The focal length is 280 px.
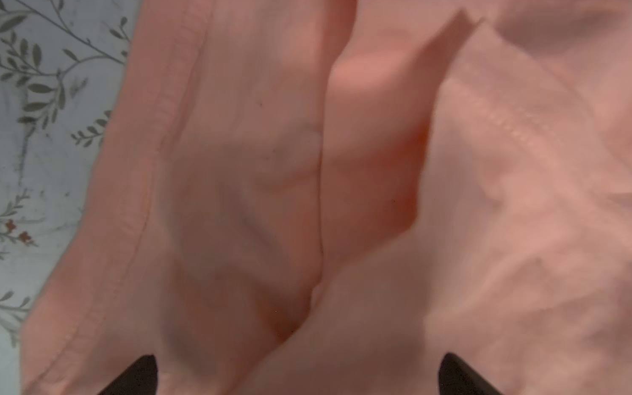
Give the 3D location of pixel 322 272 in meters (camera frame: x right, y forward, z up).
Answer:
(0.002, 0.109, -0.027)

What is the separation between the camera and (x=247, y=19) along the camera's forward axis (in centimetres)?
10.8

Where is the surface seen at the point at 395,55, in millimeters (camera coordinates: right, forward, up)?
(26, 100, 44)

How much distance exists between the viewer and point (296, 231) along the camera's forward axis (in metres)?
0.111

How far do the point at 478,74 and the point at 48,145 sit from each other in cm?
15.4

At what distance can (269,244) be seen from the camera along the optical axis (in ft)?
0.363

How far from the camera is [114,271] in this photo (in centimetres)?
10.5

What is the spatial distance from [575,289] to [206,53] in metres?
0.159

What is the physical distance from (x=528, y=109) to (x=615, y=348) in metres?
0.089

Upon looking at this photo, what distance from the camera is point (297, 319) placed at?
112mm

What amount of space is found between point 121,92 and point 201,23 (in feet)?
0.129

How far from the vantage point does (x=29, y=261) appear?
10.2 cm

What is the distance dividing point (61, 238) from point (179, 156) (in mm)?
55

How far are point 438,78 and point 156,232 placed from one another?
0.114 meters

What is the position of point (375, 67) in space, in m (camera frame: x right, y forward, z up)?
(0.020, 0.101, 0.042)

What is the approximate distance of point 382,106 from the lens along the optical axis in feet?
0.346

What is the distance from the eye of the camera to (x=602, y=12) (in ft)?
0.323

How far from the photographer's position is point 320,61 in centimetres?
10.9
